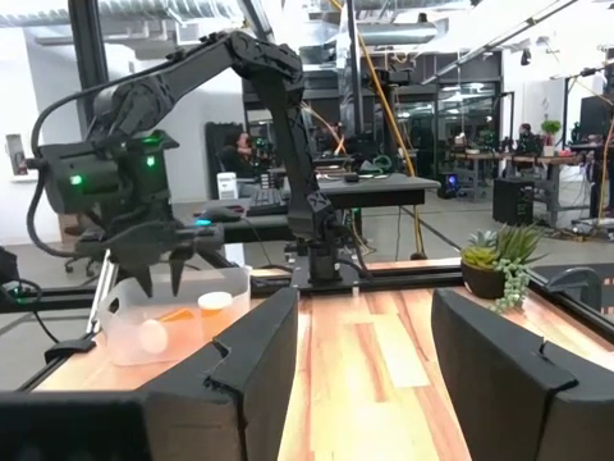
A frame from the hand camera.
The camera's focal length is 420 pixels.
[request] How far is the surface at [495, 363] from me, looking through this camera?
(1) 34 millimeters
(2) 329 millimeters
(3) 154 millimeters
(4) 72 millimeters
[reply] 4
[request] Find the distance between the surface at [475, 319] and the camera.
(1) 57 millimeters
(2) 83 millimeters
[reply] 2
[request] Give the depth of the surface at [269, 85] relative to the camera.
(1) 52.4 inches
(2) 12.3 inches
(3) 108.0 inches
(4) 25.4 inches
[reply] 4
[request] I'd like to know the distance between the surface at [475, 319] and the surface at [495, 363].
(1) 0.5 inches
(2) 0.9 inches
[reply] 1
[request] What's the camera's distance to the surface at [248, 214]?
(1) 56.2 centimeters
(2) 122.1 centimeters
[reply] 2
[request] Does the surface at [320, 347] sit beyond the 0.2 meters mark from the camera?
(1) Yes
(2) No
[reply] 1
